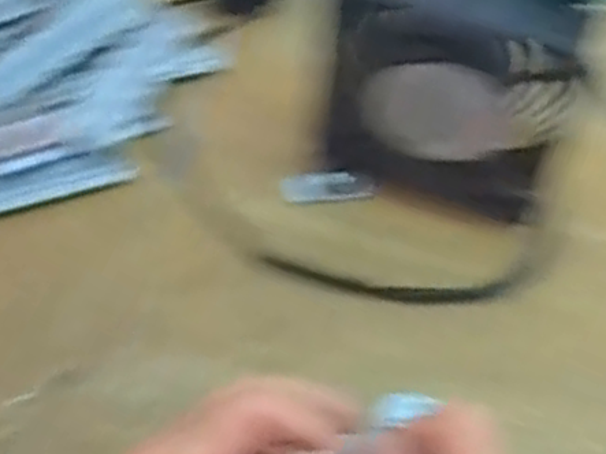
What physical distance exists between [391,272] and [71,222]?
0.155 m

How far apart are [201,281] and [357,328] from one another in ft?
0.252

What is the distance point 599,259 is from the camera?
445mm

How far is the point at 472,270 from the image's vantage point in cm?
45.4

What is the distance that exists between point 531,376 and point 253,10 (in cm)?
26.0

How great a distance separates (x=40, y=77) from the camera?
1.610 ft

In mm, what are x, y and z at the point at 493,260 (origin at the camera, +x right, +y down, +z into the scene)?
(92, 16, 455)

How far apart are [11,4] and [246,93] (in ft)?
0.458

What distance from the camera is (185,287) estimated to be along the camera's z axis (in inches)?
17.59

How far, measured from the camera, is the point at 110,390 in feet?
1.369

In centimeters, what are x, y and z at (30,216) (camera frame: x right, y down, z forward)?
(-13.0, -0.5, 46.0)

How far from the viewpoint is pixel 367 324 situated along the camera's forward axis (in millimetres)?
448

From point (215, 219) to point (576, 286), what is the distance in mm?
175

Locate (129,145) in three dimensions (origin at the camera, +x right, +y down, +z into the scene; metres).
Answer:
(-0.087, -0.041, 0.479)

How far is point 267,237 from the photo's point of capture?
46.4 centimetres

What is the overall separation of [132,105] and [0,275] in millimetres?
110

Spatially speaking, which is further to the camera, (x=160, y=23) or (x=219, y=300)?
(x=160, y=23)

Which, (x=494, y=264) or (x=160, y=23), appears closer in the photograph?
(x=494, y=264)

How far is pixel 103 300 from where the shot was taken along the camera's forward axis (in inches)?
17.21

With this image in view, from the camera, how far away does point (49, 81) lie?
490mm
